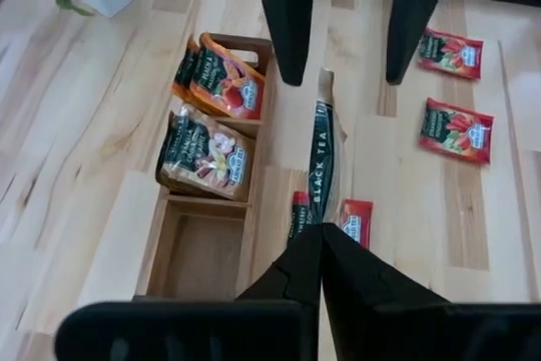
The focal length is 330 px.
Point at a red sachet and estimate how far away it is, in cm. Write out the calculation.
Position in the image: (456, 128)
Edges: (424, 122), (490, 142)
Span in pixels = √((490 − 424)² + (142 − 122)²) = 69 px
Real span ≈ 7.3 cm
Distance = focal length × real span ÷ span in pixels = 330 × 7.3 ÷ 69 = 34.9 cm
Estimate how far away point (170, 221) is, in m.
0.266
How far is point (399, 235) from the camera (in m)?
0.304
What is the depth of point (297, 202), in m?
0.310
